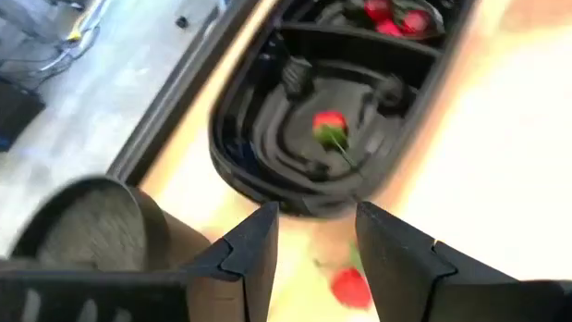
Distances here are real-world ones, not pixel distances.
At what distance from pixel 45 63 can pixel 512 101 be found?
3.014 m

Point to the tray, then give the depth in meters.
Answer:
(237, 153), 0.246 meters

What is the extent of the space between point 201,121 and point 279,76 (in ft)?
0.324

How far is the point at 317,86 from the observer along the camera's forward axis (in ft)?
0.889

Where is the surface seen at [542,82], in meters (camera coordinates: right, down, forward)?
(0.182, -0.055, 0.211)

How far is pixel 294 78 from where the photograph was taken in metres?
0.273

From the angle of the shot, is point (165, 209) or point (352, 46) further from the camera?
point (165, 209)

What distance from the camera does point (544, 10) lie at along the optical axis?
230 millimetres

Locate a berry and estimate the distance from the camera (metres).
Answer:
(329, 125), 0.227 metres

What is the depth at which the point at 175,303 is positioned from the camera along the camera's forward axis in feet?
0.113

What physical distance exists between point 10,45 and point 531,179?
3.135 m

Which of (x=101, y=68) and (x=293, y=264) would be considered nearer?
(x=293, y=264)

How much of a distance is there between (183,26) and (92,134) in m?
0.887

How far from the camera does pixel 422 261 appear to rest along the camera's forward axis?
6.3cm

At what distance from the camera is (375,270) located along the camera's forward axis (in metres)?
0.080

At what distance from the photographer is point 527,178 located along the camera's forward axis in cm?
19.3

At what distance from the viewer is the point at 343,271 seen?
0.689 ft

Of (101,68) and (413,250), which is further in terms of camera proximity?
(101,68)

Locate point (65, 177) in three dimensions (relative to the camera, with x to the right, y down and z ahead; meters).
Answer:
(-1.341, 0.098, 1.793)
